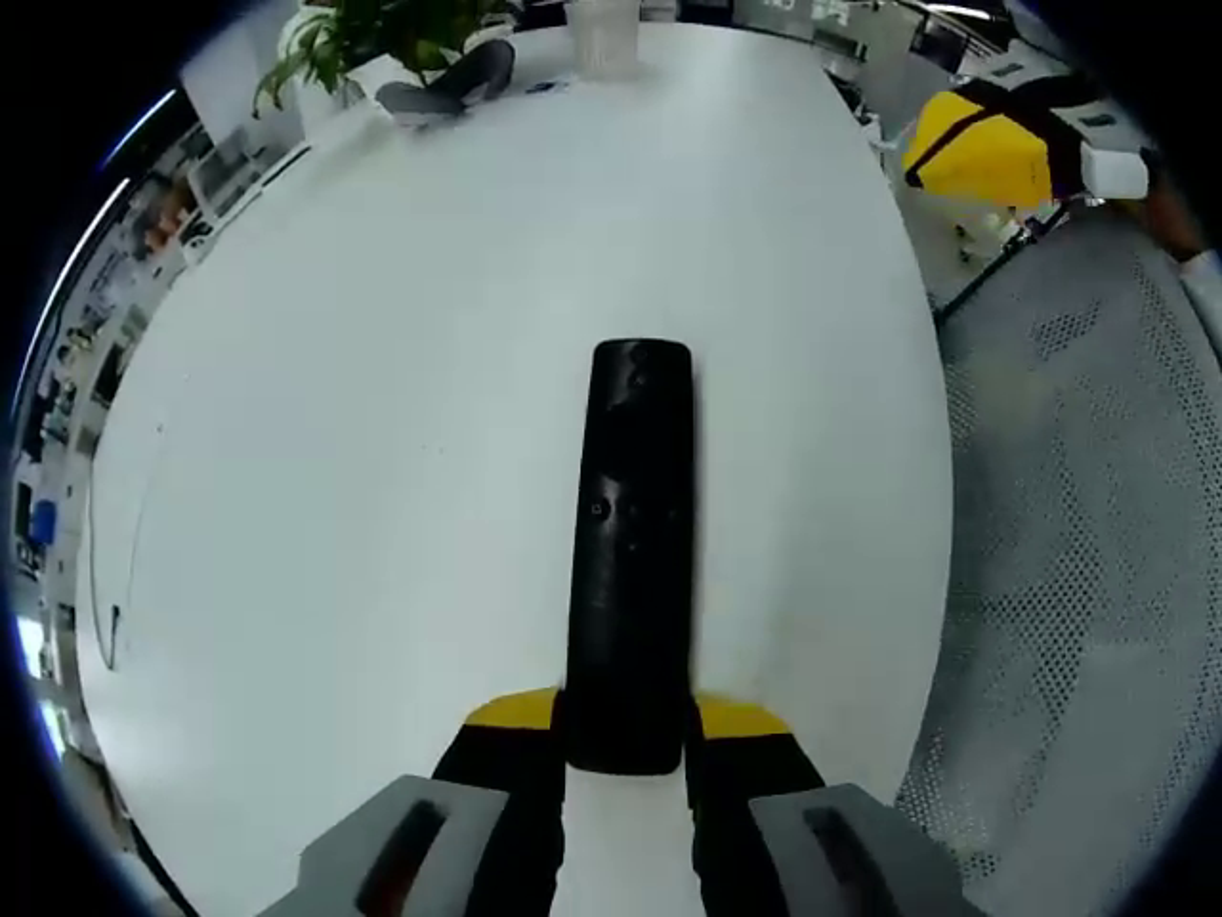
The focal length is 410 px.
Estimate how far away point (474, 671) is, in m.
0.127
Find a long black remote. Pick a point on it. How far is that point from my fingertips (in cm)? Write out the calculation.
Where the fingertips would meet: pixel (623, 647), depth ≈ 12.4 cm
Long black remote: pixel (625, 702), depth ≈ 10.4 cm
Forward = object depth - fingertip depth = 10.4 - 12.4 = -2.0 cm
Right of the fingertips ≈ 0.1 cm
Down from the fingertips ≈ 0.9 cm
Straight-line distance = √(forward² + right² + down²) = √((-2.0)² + 0.1² + 0.9²) = 2.2 cm
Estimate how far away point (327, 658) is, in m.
0.127
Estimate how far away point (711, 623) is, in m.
0.130
